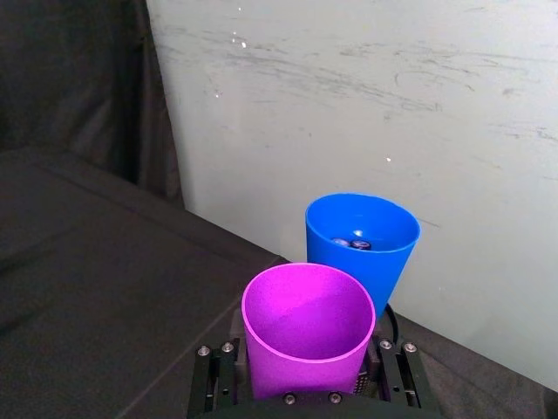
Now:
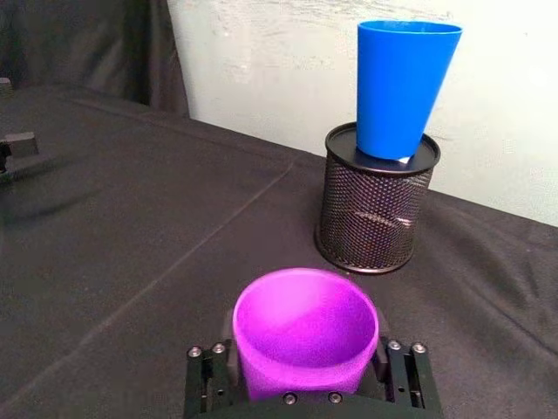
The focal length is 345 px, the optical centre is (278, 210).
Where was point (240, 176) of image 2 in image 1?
[205, 288]
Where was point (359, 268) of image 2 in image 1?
out of view
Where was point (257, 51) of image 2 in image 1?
[247, 116]
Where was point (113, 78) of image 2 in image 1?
[101, 136]
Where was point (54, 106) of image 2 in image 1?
[31, 177]
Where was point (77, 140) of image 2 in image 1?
[44, 227]
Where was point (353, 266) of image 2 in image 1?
out of view
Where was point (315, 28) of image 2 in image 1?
[303, 101]
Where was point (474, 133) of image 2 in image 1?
[464, 222]
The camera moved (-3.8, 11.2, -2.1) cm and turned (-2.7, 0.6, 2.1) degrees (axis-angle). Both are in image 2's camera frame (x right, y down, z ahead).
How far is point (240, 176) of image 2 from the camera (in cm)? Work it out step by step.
Same point in image 1: (205, 288)
Lens distortion: small
With the camera's turn undone = (205, 288) rotated by (2.7, -0.6, -2.1) degrees = (205, 274)
Disparity in y = 274 - 176 = 98 px
Pixels from centre = 274 - 210 = 64 px
Depth = (focal length × move down - pixels from centre × move ahead) / disparity = (345 × 11.2 - 64 × (-2.1)) / 98 = (3864 - (-134.4)) / 98 = 3998.4 / 98 = 40.8 cm
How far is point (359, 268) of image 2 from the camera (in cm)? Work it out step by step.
Same point in image 1: out of view, so can't triangulate
Depth by eye ≈ 28.1 cm
